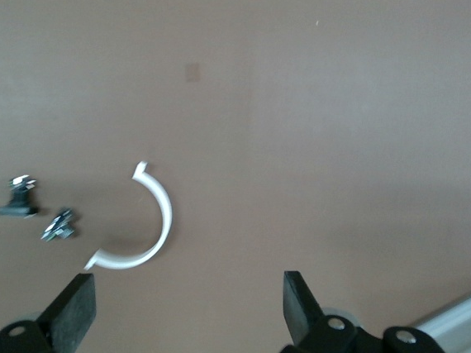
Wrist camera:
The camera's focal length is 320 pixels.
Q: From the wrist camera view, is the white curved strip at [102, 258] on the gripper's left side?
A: Yes
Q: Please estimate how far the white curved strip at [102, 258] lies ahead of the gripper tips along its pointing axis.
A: 35.0 centimetres ahead.
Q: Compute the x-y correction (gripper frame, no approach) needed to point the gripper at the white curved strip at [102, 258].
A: Move the gripper 16.8 centimetres left and 13.4 centimetres down.
